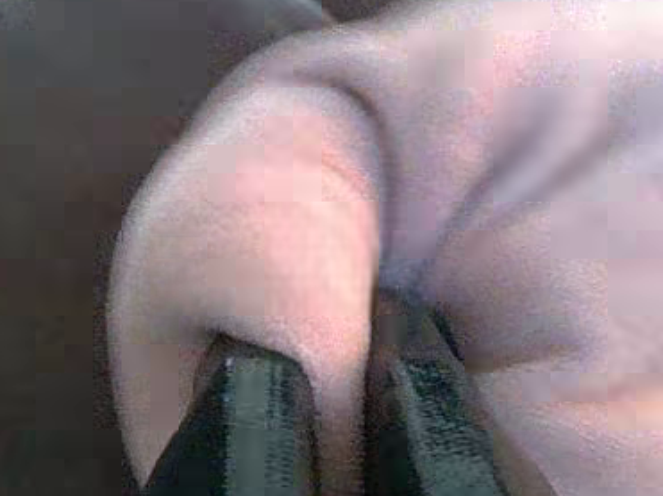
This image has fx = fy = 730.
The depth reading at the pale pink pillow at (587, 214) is 9.7cm.
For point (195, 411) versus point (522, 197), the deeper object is point (522, 197).
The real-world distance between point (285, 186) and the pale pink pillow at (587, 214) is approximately 4.0cm.
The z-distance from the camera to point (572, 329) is 9.0cm.
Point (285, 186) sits 9.1cm from the camera.
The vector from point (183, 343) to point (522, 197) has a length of 4.9cm.
